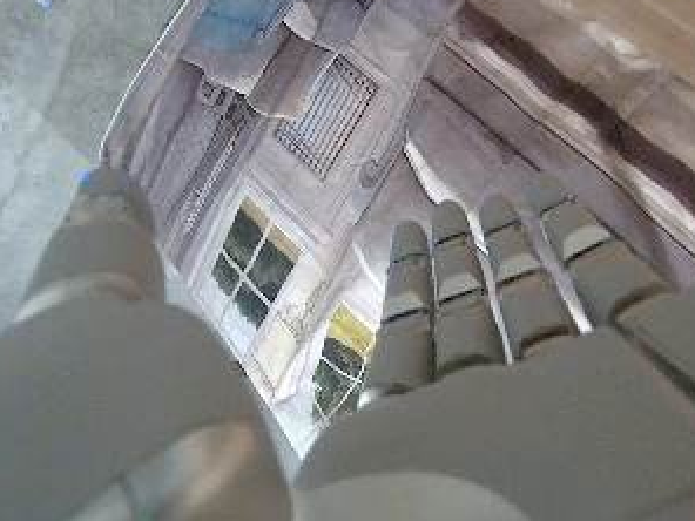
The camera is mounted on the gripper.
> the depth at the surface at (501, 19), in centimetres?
71.2 centimeters.
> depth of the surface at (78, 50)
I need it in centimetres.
104.9 centimeters.
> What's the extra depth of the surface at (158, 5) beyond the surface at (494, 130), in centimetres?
38.3 centimeters.
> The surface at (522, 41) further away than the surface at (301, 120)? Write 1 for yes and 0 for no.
0
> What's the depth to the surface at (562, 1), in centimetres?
68.0 centimeters.
